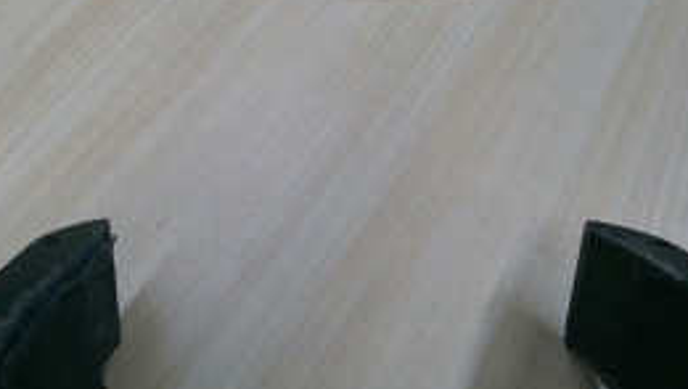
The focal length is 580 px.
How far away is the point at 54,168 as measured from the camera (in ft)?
0.380

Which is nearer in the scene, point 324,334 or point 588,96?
point 324,334

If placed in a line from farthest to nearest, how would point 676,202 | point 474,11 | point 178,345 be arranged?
point 474,11 > point 676,202 > point 178,345

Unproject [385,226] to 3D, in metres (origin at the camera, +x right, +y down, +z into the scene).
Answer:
(0.008, 0.006, 0.116)

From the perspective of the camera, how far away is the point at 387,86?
13.4 centimetres

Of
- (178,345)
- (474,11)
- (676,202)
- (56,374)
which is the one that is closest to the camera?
(56,374)

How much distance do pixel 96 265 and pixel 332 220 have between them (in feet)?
0.163

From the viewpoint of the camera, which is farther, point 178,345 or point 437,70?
point 437,70

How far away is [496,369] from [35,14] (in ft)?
0.433

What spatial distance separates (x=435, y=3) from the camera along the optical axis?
0.148m

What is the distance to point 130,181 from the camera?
0.116 metres

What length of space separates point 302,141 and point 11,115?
0.065 meters

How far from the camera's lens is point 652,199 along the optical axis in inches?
4.86

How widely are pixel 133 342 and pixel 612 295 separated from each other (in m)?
0.078

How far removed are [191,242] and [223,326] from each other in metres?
0.018

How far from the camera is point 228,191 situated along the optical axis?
0.117 m

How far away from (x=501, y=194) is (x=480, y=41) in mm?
42

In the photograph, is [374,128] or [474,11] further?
[474,11]

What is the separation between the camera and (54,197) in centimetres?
11.3

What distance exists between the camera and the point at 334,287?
10.8 centimetres

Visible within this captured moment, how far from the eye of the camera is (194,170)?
0.118 m

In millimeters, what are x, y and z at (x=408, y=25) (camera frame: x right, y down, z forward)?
(15, -41, 144)

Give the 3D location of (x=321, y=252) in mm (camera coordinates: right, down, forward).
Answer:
(-5, 11, 112)
